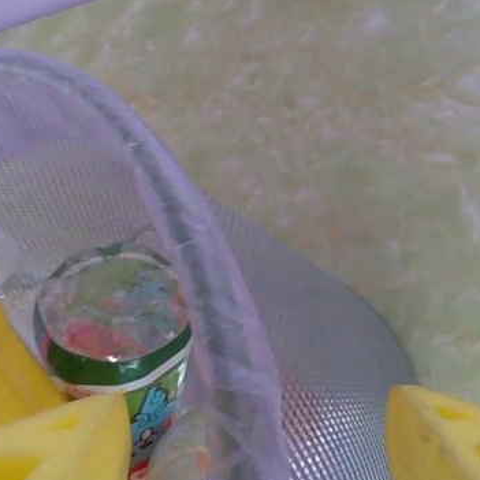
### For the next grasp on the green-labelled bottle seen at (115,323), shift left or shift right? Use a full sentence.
Aligning the TCP with the green-labelled bottle seen at (115,323) requires a shift to the left.

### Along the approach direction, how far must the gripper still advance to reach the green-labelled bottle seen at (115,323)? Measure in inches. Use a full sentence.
Projected onto the approach axis, the distance from the fingertips to the green-labelled bottle seen at (115,323) comes to 3.6 inches.

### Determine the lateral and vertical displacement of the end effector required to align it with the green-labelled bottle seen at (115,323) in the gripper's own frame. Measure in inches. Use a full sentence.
It's 2.0 inches to the left and 2.0 inches down in the gripper's frame.

